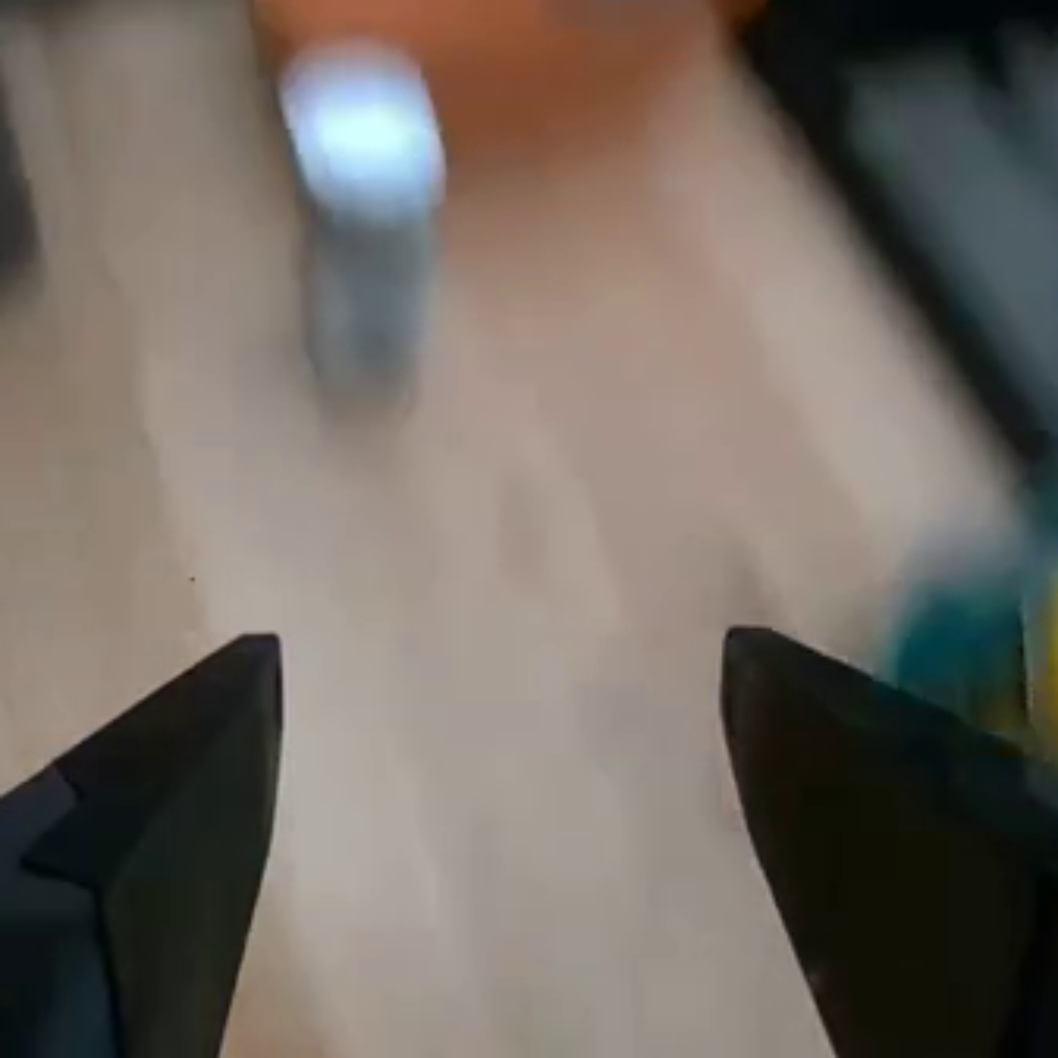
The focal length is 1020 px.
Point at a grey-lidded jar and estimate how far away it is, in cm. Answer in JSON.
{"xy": [356, 98], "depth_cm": 29.9}
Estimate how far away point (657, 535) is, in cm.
36.1
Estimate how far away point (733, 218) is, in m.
0.43
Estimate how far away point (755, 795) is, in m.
0.09
